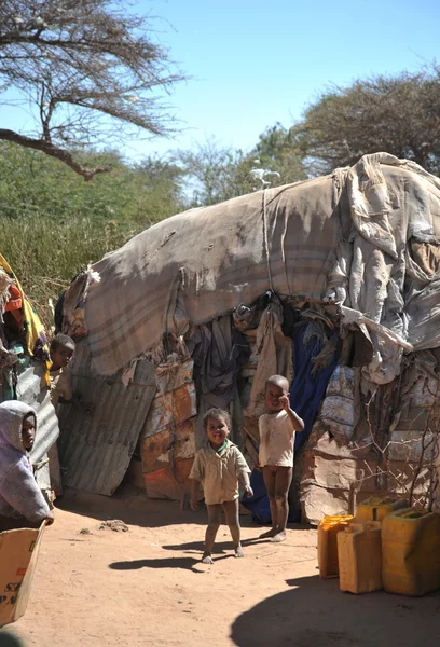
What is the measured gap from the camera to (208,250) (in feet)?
30.8

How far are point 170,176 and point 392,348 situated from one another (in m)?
22.2

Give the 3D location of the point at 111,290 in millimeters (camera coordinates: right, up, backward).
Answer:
(-1091, 331, -9875)

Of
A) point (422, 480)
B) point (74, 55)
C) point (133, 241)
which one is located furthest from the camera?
point (74, 55)

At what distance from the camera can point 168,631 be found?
5410 millimetres

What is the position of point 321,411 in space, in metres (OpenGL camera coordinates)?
(0.90, -0.78, -8.68)

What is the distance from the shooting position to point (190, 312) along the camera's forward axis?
9.27 meters

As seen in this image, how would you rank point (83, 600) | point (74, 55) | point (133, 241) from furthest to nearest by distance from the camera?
point (74, 55) > point (133, 241) > point (83, 600)

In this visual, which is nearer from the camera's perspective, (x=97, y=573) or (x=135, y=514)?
(x=97, y=573)

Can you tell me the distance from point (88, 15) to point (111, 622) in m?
12.1

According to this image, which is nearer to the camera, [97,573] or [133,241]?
[97,573]

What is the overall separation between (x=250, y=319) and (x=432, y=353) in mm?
1659

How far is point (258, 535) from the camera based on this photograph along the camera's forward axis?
8.05 m

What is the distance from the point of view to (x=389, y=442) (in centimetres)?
811

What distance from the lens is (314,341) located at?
29.4 feet

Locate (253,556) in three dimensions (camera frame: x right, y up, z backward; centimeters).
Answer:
(25, -173, -727)

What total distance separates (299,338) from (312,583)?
3.09m

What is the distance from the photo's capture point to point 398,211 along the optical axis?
892 centimetres

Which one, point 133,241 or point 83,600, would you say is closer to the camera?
point 83,600

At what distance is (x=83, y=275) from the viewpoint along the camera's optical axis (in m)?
10.2

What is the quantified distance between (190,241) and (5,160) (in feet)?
37.8

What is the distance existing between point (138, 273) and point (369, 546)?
460 centimetres

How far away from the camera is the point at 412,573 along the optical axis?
5707mm
